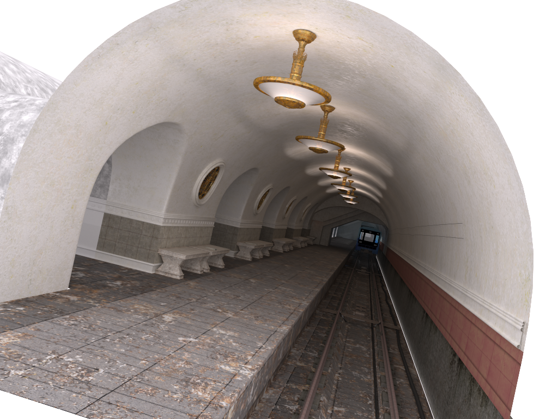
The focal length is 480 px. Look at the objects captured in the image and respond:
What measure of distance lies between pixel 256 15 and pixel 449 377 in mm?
5978

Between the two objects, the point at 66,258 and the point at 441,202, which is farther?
the point at 441,202

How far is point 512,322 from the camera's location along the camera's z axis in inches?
188

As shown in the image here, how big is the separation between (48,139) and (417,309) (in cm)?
1000

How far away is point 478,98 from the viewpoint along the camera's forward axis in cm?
462

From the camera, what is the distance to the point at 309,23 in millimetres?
5755

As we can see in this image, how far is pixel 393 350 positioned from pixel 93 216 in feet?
25.4

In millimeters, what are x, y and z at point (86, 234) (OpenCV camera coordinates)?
(-3969, 512, 9986)

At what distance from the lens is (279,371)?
8570mm

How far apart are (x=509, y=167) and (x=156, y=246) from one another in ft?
22.9

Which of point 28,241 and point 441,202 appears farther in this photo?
point 441,202

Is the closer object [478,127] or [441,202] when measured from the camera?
[478,127]

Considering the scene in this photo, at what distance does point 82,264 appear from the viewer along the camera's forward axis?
29.7 ft

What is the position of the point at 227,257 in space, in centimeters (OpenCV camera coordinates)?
(-161, 151, 1510)

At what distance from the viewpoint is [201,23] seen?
574cm

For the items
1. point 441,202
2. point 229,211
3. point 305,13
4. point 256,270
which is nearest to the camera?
point 305,13

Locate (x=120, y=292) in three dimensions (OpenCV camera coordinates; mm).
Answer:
(-2458, 1290, 7503)

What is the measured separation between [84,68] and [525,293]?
5.20 meters

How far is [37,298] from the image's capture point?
6233 millimetres

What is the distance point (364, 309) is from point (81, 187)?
37.3 feet

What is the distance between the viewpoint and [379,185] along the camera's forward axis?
783 inches

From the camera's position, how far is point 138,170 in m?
9.76

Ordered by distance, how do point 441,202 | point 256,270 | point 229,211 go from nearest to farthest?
point 441,202 < point 256,270 < point 229,211
